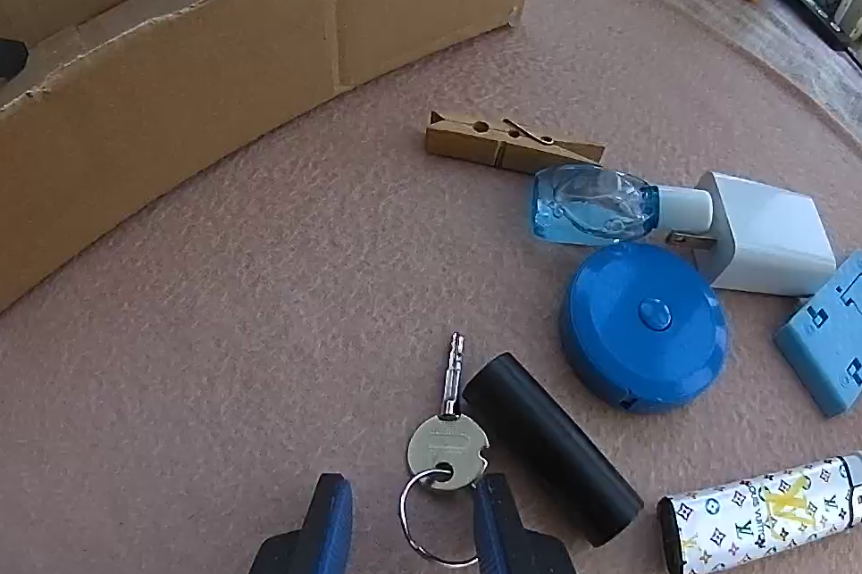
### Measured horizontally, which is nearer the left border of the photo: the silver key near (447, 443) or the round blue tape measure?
The silver key

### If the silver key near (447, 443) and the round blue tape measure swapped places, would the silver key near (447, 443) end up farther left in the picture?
No

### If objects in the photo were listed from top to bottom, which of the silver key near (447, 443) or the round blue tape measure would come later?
The silver key

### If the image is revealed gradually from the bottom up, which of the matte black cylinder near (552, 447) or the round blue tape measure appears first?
The matte black cylinder

